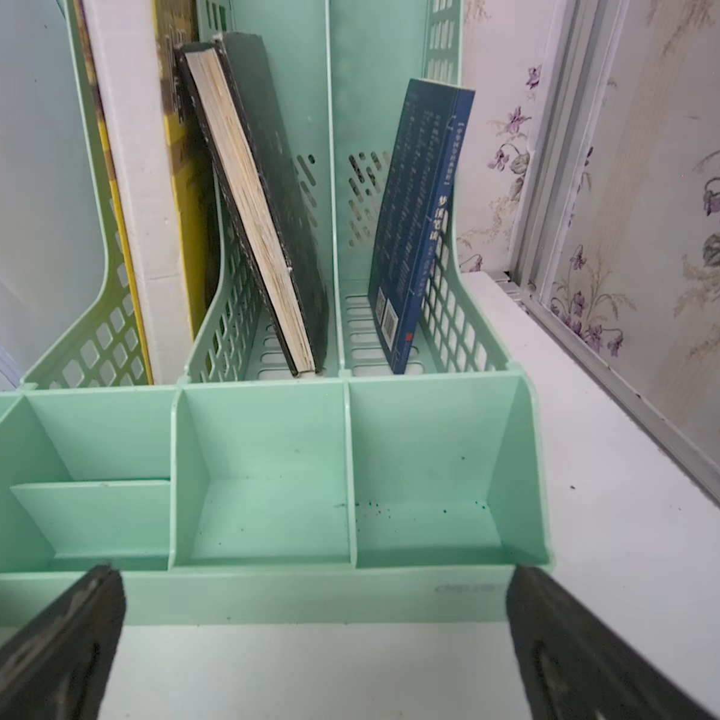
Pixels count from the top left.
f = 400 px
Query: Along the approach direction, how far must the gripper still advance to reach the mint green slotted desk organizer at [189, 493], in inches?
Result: 3.3
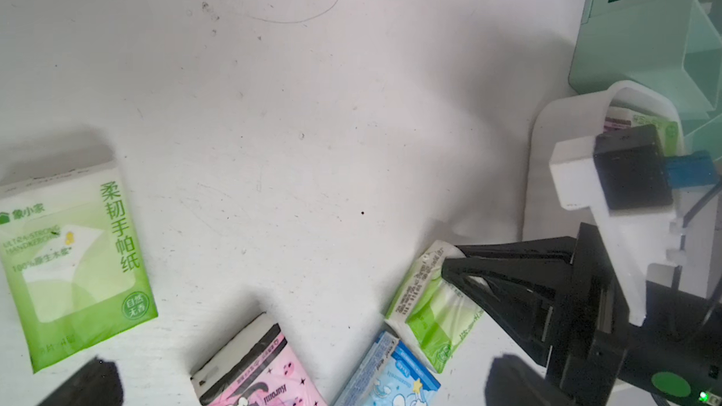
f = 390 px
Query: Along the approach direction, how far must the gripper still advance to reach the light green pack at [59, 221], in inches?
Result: 3.0
